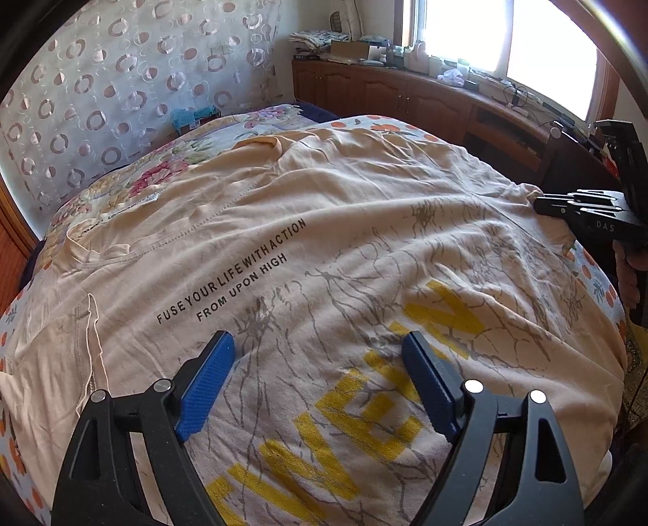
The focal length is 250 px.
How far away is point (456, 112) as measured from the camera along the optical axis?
2.869 feet

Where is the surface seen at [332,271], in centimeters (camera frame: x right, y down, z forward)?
(0.8, -0.1, 14.2)

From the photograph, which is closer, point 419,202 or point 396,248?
point 396,248

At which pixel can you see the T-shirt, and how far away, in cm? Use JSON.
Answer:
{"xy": [324, 226], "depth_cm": 16.1}

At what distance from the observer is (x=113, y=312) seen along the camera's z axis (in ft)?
0.40

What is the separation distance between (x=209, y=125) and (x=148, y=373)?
48.89 inches

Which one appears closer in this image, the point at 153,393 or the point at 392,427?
the point at 153,393

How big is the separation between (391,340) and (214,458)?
0.336 ft

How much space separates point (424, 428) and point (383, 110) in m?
1.53

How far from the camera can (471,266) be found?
14.6 cm

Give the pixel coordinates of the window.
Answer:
[506, 36]

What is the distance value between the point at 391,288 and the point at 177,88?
1.89 m

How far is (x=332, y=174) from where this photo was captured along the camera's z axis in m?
0.20

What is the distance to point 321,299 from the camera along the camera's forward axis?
0.429ft

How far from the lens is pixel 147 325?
12.0 cm

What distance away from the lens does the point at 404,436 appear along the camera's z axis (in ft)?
0.29

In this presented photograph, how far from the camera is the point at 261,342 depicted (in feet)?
0.38

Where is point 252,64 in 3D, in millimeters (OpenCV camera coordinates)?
(-478, -1513, 1307)
